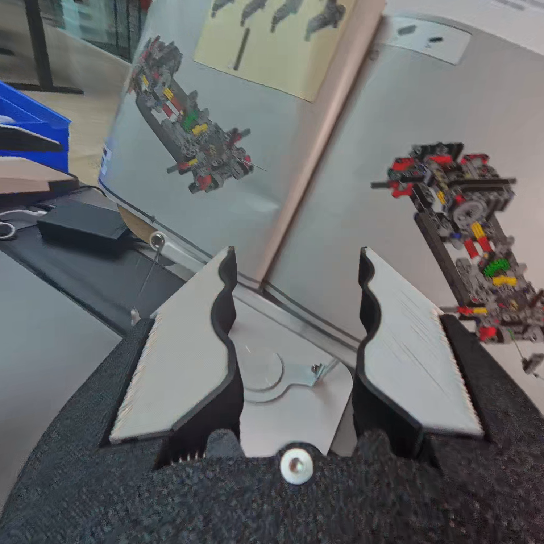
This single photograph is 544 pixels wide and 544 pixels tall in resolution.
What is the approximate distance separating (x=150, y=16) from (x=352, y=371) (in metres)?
0.415

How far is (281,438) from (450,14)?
36.6cm

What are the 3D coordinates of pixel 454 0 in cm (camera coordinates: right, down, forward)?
(11.3, -16.7, 17.3)

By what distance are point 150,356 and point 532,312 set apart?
0.209 meters

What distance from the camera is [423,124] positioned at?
0.564 ft

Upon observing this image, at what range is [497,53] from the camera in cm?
15.7

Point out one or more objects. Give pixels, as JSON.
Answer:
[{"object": "blue bin", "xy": [1, 111]}]

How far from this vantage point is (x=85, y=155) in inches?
81.84

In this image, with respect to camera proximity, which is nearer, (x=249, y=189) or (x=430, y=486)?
(x=430, y=486)

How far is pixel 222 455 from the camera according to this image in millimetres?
57

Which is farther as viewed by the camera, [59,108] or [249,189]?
[59,108]

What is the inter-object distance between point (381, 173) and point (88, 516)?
0.195m

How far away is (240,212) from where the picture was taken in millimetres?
203

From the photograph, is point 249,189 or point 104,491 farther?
point 249,189

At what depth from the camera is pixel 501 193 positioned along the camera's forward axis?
0.534 feet

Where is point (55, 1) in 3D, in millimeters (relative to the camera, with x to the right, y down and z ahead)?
(-2989, -3781, 4525)

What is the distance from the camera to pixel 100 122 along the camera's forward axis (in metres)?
2.565

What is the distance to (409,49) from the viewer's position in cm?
17.2
